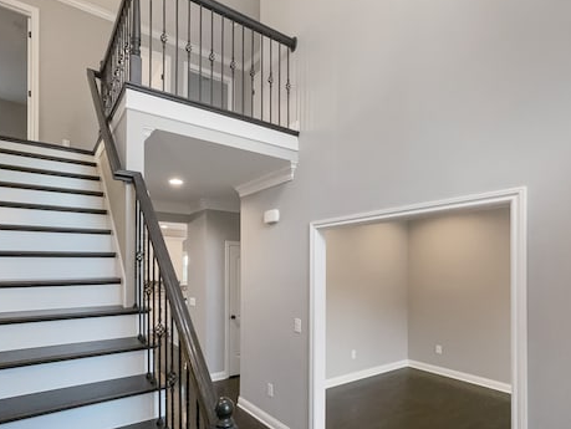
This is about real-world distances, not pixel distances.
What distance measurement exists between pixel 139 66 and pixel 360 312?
14.5 feet

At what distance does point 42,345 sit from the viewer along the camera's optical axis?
5.67ft

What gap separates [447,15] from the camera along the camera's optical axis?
7.40ft

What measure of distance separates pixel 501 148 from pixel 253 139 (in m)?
1.82

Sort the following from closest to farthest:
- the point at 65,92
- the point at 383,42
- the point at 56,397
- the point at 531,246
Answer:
the point at 56,397 < the point at 531,246 < the point at 383,42 < the point at 65,92

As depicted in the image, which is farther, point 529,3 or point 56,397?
point 529,3

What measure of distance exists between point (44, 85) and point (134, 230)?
12.9 ft

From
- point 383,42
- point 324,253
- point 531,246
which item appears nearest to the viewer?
point 531,246

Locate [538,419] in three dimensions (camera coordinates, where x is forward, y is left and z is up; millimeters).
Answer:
(1661, -1227, -1013)

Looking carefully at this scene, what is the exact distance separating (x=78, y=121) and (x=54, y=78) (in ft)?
2.04

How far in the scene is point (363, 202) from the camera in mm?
2636

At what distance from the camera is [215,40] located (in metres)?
5.74

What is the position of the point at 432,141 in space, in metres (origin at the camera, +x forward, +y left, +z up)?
(2.24, -0.92, 0.45)

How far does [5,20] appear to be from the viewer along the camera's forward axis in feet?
15.7

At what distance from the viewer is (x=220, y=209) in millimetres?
5019

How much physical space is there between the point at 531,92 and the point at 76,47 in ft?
18.5

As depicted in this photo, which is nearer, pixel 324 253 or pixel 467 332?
pixel 324 253

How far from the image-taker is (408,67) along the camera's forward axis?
2437mm

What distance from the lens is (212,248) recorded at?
4.95 meters

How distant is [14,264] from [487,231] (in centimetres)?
551

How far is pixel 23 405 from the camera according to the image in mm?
1401

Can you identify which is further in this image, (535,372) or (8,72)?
(8,72)

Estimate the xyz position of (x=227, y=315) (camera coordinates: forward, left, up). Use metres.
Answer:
(5.00, 0.92, -1.58)
